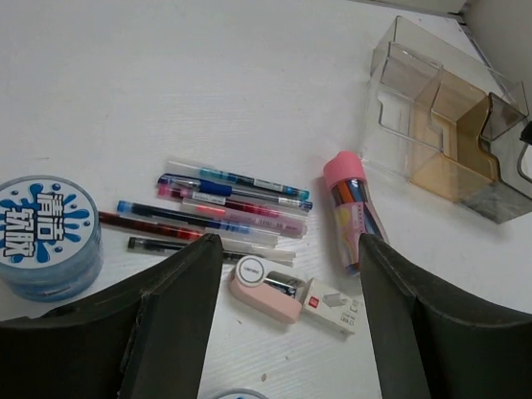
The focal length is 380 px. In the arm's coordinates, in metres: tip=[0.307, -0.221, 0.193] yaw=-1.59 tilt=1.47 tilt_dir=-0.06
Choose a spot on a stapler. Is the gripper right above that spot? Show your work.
Stapler: at (270, 286)
Going straight down, the gripper lands at: (208, 336)
Offset right in the picture ≈ 0.042 m
Offset up in the picture ≈ 0.039 m
Picture right, in the arm's axes = (cos(yaw), sin(yaw)) = (cos(-1.59), sin(-1.59)) = (-0.019, -1.000)
Picture up, in the arm's axes = (-sin(yaw), cos(yaw)) = (1.000, -0.019)
Move = offset right × picture right + offset up × picture up = 0.042 × (-0.019, -1.000) + 0.039 × (1.000, -0.019) = (0.038, -0.043) m
Target = tip + move = (0.307, -0.221) + (0.038, -0.043) = (0.345, -0.264) m
Distance to move = √(0.038² + (-0.043)²) = 0.057 m
Lined up (within 0.02 m)? 0.057 ≥ 0.02, so no
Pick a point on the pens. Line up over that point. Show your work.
Pens: at (226, 202)
Going straight down, the gripper lands at: (208, 336)
Offset right in the picture ≈ 0.001 m
Offset up in the picture ≈ 0.116 m
Picture right, in the arm's axes = (cos(yaw), sin(yaw)) = (cos(-1.59), sin(-1.59)) = (-0.019, -1.000)
Picture up, in the arm's axes = (-sin(yaw), cos(yaw)) = (1.000, -0.019)
Move = offset right × picture right + offset up × picture up = 0.001 × (-0.019, -1.000) + 0.116 × (1.000, -0.019) = (0.116, -0.003) m
Target = tip + move = (0.307, -0.221) + (0.116, -0.003) = (0.423, -0.224) m
Distance to move = √(0.116² + (-0.003)²) = 0.116 m
Lined up to begin with (within 0.02 m)? 0.116 ≥ 0.02, so no
